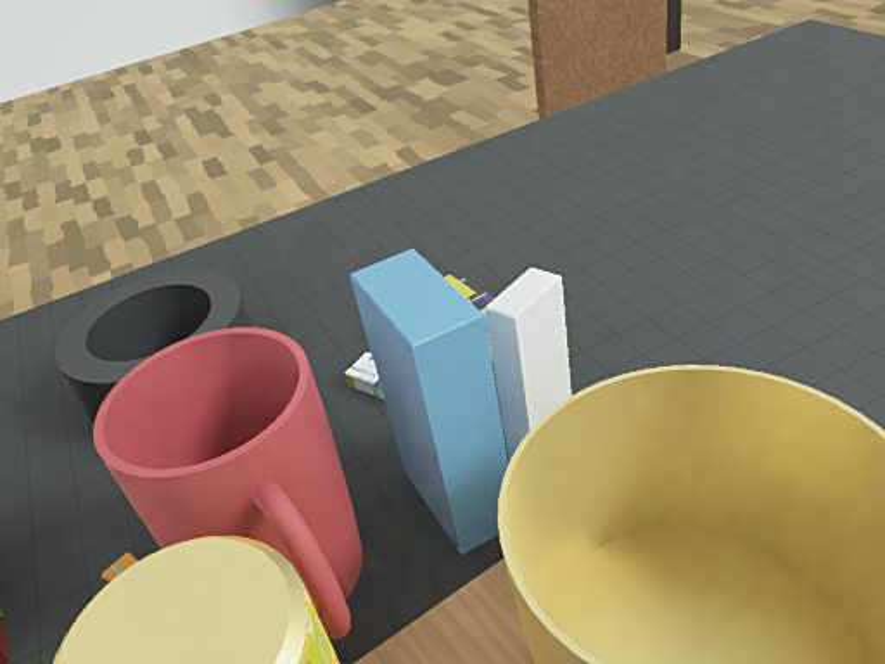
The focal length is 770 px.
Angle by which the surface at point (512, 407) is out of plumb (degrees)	0
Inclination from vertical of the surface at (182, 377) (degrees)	0
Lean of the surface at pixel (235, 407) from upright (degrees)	1
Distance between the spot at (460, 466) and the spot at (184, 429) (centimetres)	12
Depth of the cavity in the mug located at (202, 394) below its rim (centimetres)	10
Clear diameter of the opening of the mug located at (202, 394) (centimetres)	8
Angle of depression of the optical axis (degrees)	37
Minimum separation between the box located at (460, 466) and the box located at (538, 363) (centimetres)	1
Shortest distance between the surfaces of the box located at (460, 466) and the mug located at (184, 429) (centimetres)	3
